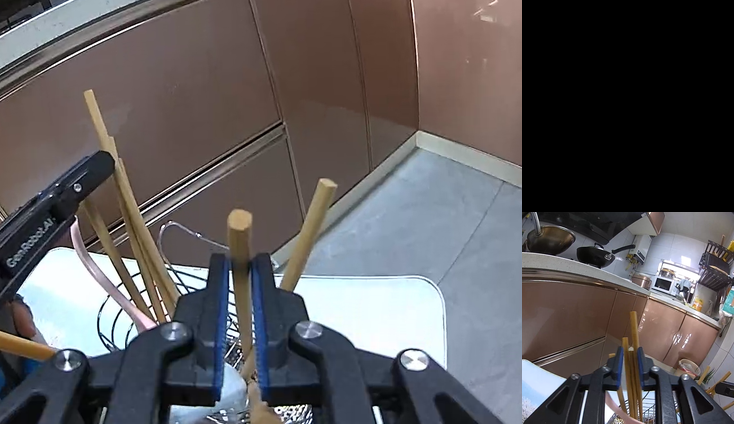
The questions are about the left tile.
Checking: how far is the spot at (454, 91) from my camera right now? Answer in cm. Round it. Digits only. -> 94
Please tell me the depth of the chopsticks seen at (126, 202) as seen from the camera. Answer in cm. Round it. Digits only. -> 22
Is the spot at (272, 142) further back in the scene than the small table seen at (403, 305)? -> yes
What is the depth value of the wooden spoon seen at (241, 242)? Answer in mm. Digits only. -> 124
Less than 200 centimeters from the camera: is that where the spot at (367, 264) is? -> yes
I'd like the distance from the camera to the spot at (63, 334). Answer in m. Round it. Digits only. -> 0.39
